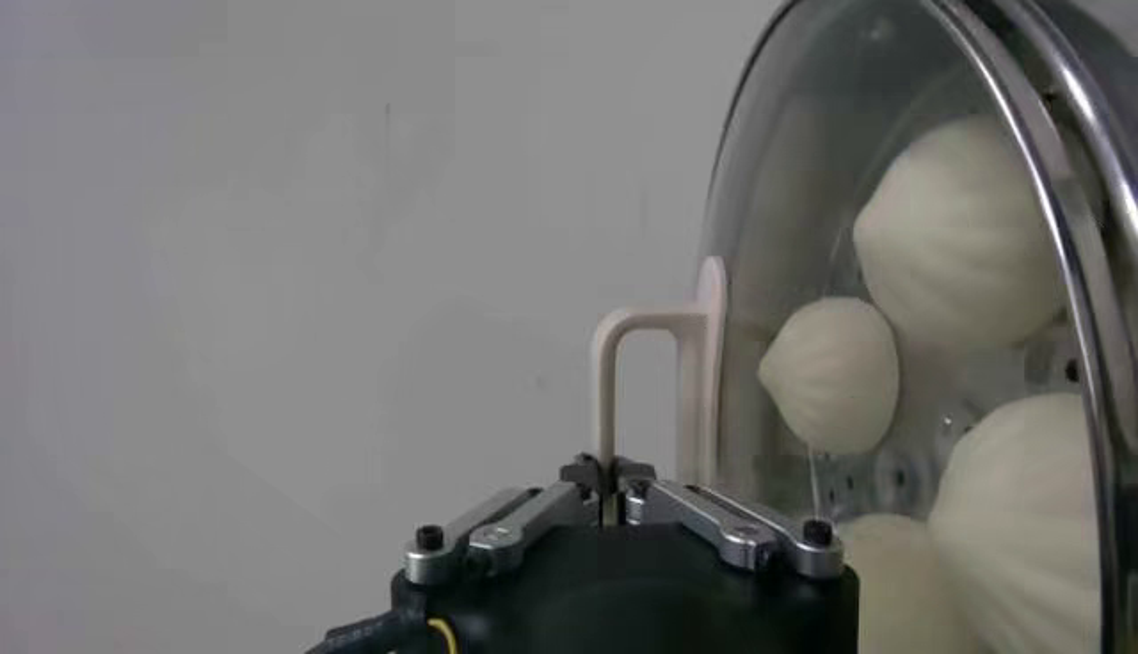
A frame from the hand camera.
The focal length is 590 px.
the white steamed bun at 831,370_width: 6.0 cm.
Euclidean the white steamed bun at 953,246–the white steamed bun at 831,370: 10.1 cm.
